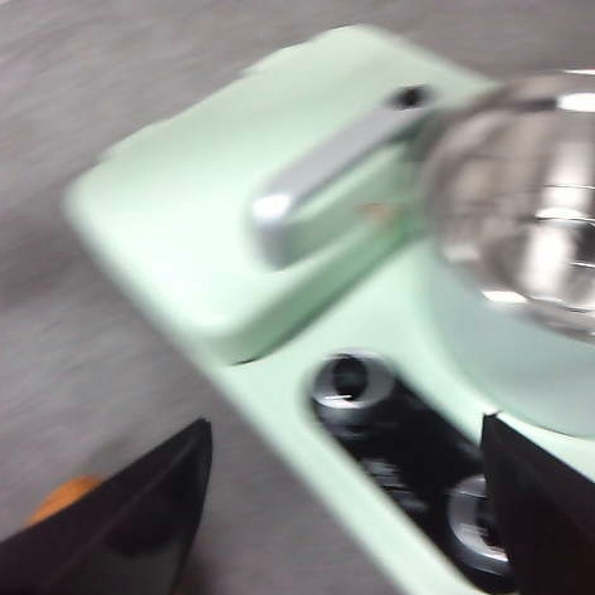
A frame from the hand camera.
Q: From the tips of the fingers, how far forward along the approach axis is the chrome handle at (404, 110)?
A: About 8in.
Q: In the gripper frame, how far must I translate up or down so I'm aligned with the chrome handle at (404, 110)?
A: Up by 2in.
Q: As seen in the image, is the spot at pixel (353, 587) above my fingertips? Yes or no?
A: No.
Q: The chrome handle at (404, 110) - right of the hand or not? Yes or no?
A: Yes.
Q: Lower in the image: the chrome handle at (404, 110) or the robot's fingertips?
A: The robot's fingertips.
